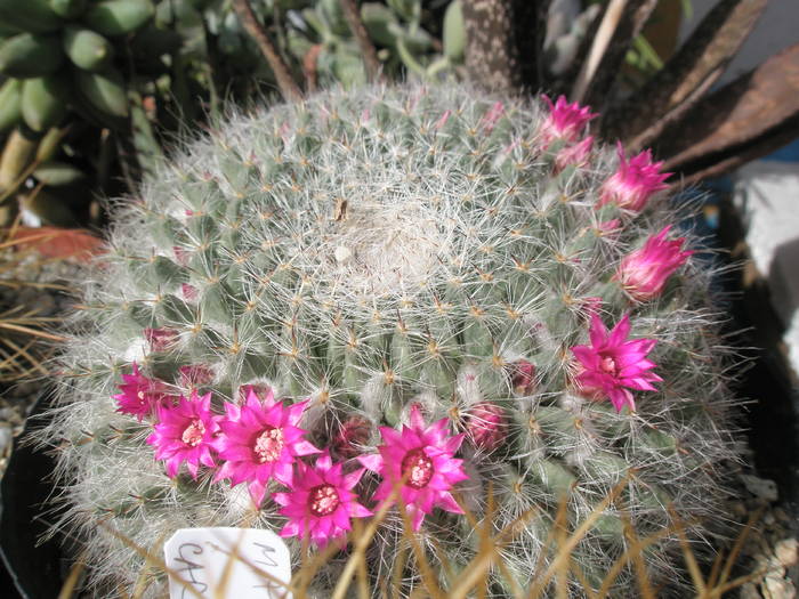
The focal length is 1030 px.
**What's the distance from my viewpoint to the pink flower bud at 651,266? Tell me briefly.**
The estimated depth of the pink flower bud at 651,266 from the camera is 185 mm.

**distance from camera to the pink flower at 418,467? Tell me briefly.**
The z-distance from the camera to the pink flower at 418,467 is 165 mm.

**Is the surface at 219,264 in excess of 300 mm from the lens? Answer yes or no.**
no

